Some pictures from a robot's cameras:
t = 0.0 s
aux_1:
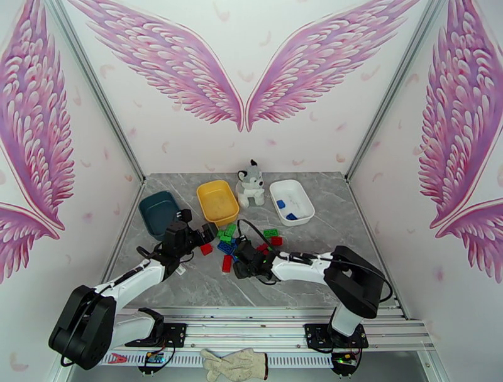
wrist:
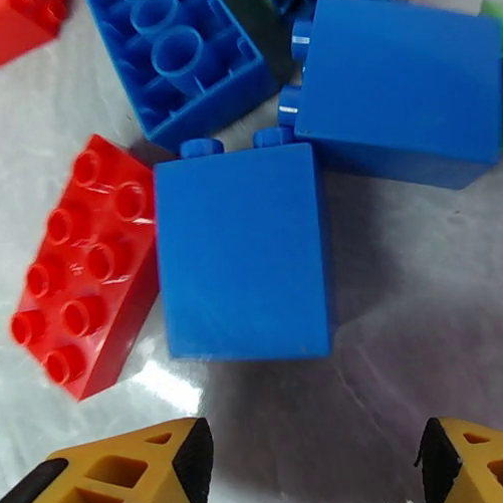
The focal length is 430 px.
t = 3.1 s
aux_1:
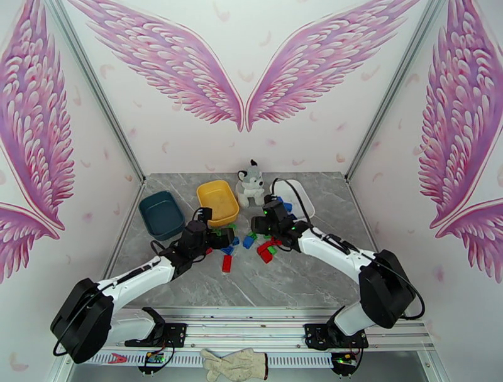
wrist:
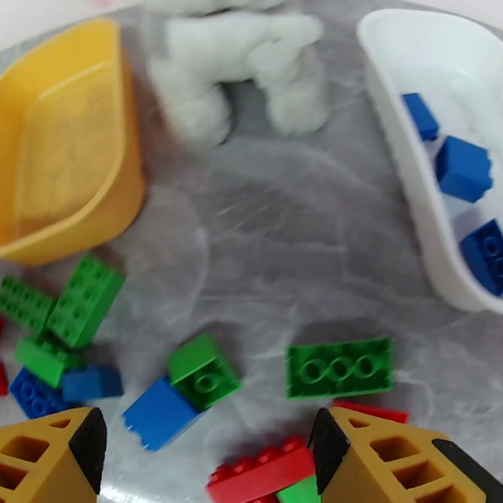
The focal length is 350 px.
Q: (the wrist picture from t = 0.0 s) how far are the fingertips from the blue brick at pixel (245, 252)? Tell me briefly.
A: About 1.9 inches from the blue brick at pixel (245, 252).
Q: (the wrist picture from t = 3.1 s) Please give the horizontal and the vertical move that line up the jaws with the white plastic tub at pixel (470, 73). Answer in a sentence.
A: 10.0 inches right and 5.4 inches up should do it.
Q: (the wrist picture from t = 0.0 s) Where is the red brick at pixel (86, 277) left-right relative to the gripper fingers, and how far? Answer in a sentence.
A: That's 2.3 inches left.
